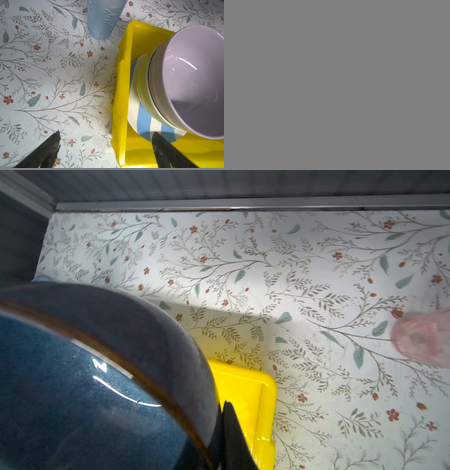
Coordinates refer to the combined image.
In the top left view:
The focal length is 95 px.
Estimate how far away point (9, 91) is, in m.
0.208
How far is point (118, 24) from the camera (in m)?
0.286
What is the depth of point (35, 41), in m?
0.232
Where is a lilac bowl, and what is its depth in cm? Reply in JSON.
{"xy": [195, 75], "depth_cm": 17.9}
